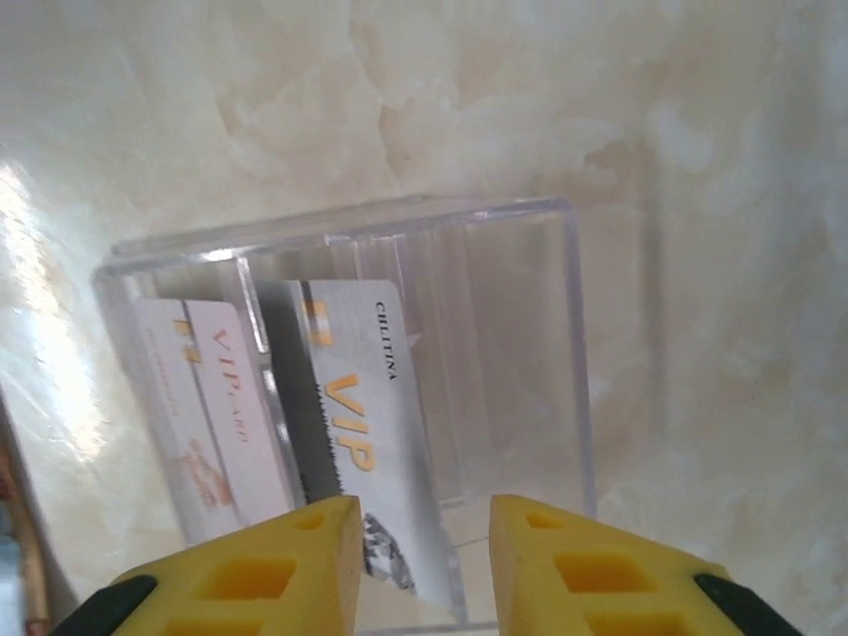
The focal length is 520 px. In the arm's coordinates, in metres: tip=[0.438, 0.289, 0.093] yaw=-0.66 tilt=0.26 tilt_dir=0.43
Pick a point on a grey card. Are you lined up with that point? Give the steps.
Grey card: pixel (365, 412)
Going straight down, the gripper lands at: (411, 447)
Gap right in the image: about -0.010 m
Gap up in the image: about 0.006 m
Image right, in the arm's axes = (cos(yaw), sin(yaw)) = (cos(-0.66), sin(-0.66)) = (0.790, -0.613)
Image up, in the arm's axes = (-sin(yaw), cos(yaw)) = (0.613, 0.790)
Move = gap right * image right + gap up * image up = -0.010 * (0.790, -0.613) + 0.006 * (0.613, 0.790) = (-0.004, 0.011) m
New position = tip + move = (0.438, 0.289) + (-0.004, 0.011) = (0.434, 0.300) m
Distance to move = sqrt((-0.004)^2 + 0.011^2) = 0.012 m
Lined up (within 0.02 m)? 0.012 < 0.02, so yes
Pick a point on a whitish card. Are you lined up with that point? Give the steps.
Whitish card: pixel (213, 399)
Going straight down, the gripper lands at: (411, 447)
Gap right in the image: about -0.050 m
Gap up in the image: about 0.006 m
Image right, in the arm's axes = (cos(yaw), sin(yaw)) = (cos(-0.66), sin(-0.66)) = (0.790, -0.613)
Image up, in the arm's axes = (-sin(yaw), cos(yaw)) = (0.613, 0.790)
Move = gap right * image right + gap up * image up = -0.050 * (0.790, -0.613) + 0.006 * (0.613, 0.790) = (-0.036, 0.035) m
New position = tip + move = (0.438, 0.289) + (-0.036, 0.035) = (0.402, 0.324) m
Distance to move = sqrt((-0.036)^2 + 0.035^2) = 0.050 m
Lined up (within 0.02 m)? 0.050 >= 0.02, so no
